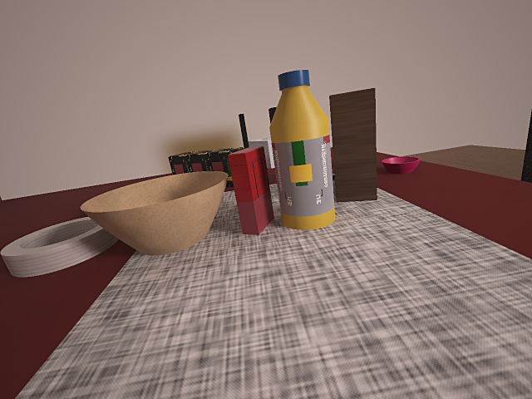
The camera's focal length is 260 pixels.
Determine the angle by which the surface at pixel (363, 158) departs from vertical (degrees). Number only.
0

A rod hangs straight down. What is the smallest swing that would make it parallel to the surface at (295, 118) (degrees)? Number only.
29

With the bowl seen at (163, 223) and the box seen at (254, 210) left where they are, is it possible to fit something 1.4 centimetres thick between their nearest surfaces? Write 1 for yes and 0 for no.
0

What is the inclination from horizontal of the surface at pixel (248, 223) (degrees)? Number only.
90

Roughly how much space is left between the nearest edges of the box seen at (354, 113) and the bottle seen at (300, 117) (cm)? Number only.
3.0

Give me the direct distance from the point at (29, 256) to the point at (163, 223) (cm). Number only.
14.7

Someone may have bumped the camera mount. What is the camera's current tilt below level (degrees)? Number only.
17

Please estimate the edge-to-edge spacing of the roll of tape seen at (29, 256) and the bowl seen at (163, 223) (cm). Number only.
2.1

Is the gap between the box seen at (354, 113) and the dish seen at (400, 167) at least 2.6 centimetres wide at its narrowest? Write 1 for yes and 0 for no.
1

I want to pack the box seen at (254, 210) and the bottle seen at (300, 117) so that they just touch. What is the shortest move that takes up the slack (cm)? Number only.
1.1

